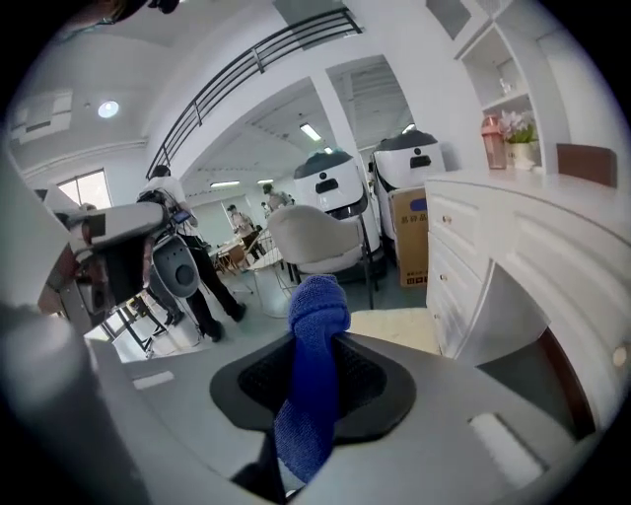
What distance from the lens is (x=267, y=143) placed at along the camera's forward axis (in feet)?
10.26

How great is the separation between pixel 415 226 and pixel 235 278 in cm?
268.9

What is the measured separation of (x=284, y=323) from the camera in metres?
1.13

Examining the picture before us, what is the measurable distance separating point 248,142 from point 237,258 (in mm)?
2644

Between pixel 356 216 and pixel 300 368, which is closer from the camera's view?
pixel 300 368

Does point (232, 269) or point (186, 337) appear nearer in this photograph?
point (186, 337)

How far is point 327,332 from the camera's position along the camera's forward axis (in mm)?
94

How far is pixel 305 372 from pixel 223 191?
6.07 m

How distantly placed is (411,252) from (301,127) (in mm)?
3235

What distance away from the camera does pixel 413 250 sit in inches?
34.28

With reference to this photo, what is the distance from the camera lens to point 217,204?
4435 mm

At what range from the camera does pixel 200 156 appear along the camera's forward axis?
201.7cm

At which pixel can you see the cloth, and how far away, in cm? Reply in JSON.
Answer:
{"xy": [313, 395], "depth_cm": 7.4}

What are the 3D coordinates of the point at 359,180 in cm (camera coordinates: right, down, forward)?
(33.5, -57.2, 104.5)

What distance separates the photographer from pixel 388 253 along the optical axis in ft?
4.57

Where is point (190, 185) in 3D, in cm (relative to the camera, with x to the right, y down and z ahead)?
(-362.2, -204.0, 336.1)

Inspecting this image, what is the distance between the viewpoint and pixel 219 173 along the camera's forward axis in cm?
349.2

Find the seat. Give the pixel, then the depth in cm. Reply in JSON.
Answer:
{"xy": [394, 325], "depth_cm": 35.5}

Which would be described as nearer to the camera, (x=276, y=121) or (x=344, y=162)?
(x=344, y=162)
